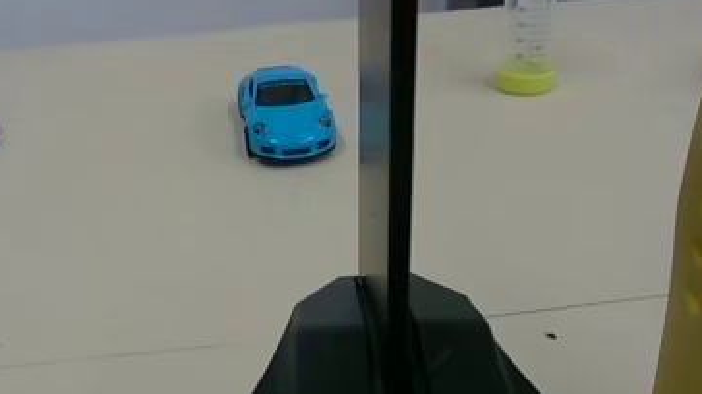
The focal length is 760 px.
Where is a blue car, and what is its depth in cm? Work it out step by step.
Location: (283, 105)
Edges: (242, 120), (328, 106)
Size in pixels = sqrt((328 - 242)^2 + (120 - 106)^2) = 87 px
Physical size ≈ 4.5 cm
Depth = focal length * physical size / size in pixels = 760 * 4.5 / 87 = 39.3 cm
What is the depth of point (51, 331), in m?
0.27
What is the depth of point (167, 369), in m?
0.24
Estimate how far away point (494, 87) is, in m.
0.46
